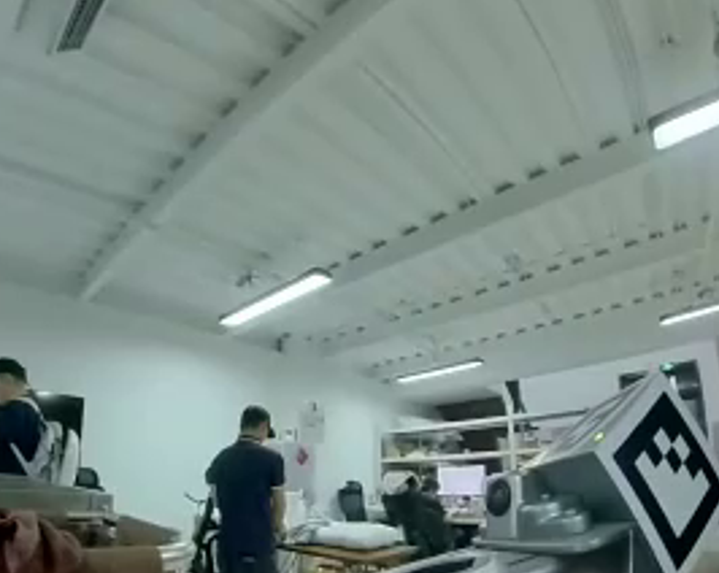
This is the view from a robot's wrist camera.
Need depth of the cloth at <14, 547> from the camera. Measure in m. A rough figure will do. Around 0.17m.
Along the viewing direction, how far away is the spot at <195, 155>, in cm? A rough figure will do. Around 234cm.
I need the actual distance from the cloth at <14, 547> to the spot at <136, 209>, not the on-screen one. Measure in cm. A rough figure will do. Around 293cm.
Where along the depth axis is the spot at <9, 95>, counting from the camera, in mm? Around 1584mm.
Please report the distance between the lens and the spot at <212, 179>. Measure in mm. Around 2585mm.
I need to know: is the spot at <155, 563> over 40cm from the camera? No.
